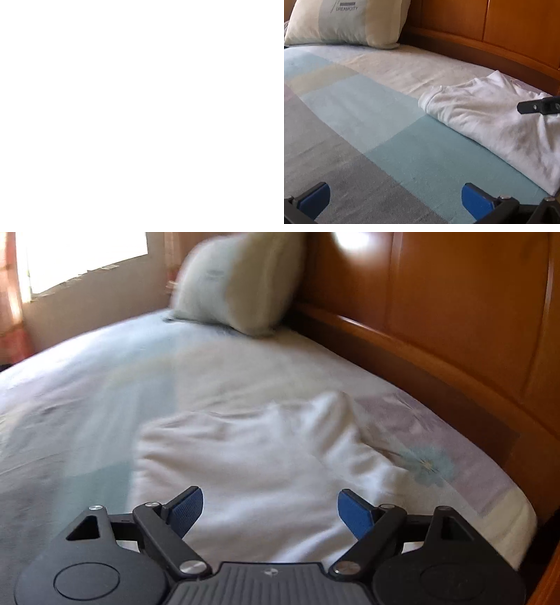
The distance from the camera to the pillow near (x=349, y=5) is 64.5 cm.
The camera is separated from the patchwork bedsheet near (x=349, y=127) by 31.7 cm.
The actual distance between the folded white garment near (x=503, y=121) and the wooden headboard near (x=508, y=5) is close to 41.8 cm.
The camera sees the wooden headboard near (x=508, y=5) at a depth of 52.0 cm.
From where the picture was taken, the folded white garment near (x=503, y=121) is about 31.1 cm away.
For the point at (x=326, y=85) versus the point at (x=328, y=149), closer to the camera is the point at (x=328, y=149).
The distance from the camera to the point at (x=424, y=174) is 24.9 cm.
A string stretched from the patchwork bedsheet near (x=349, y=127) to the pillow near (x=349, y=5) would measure 54.7 cm.
